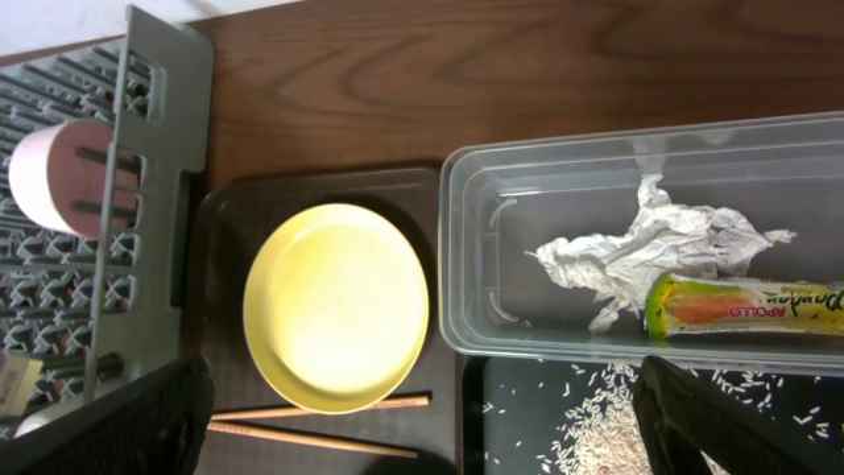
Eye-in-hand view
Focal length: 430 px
left-right and up-down from the tool axis to the wooden chopstick at pixel (273, 434) (inches; count right and down as positive): -5.4, +10.5
gripper advance to level with the green-and-orange wrapper at pixel (695, 305) (inches): 6.7
left/right shift for the plate at pixel (335, 297) (inches; count right as positive): -3.1
forward gap from the gripper tips along the tool axis to the plate at pixel (335, 297) (inches): 10.7
the green-and-orange wrapper at pixel (695, 305) lateral side relative to the gripper: right
lateral gap from the jaws to the tissue at pixel (693, 242) (inches; positive means right): +7.5
forward gripper travel left to the wooden chopstick at pixel (273, 434) (inches): 8.5
